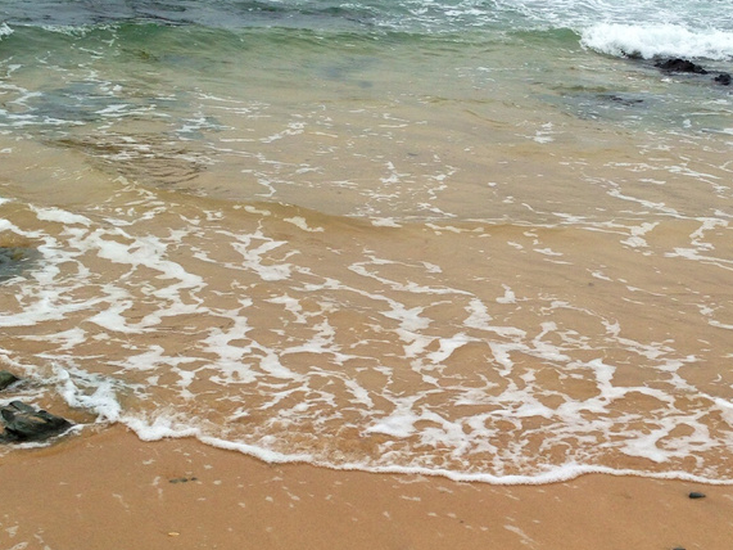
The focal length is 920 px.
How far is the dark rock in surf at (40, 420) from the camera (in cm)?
420.7
